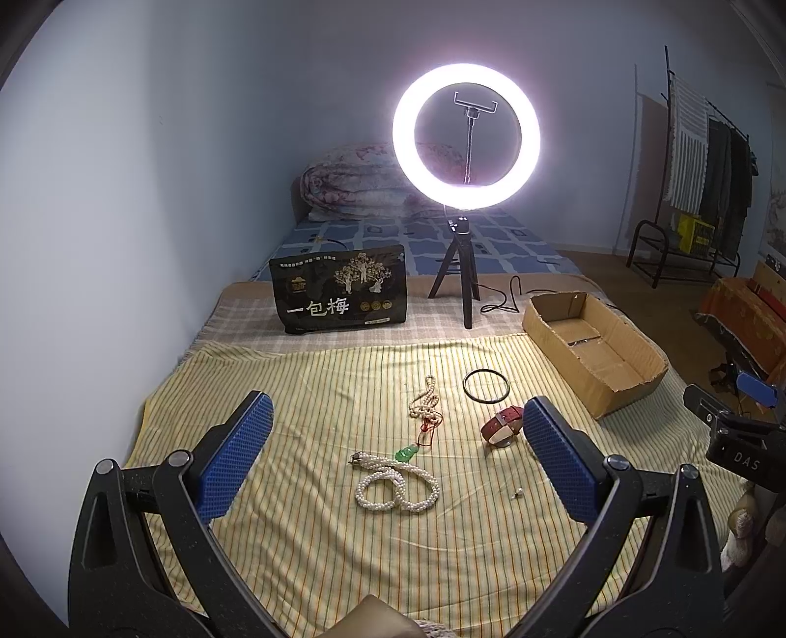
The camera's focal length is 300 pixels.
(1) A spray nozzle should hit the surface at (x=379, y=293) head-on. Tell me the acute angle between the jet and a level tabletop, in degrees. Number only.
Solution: 14
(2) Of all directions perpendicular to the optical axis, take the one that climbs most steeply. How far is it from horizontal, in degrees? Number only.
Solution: 56
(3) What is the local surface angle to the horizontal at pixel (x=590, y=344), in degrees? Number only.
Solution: 1
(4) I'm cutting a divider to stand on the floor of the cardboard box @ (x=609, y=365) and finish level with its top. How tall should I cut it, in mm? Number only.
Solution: 57
